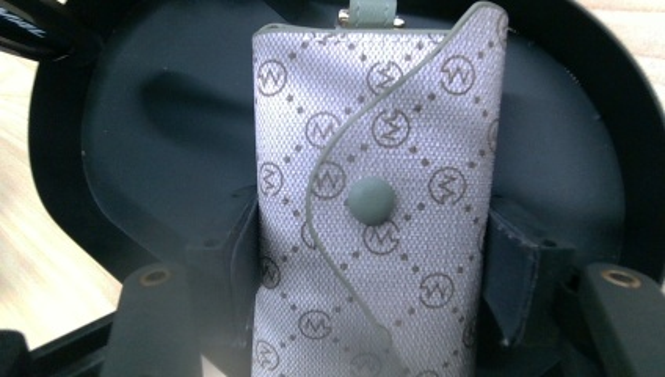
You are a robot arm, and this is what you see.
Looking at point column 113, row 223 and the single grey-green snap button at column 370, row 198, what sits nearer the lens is the single grey-green snap button at column 370, row 198.
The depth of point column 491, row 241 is 0.08m.
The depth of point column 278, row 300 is 0.08m.
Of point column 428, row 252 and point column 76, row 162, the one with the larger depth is point column 76, row 162.
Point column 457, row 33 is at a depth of 0.07m.
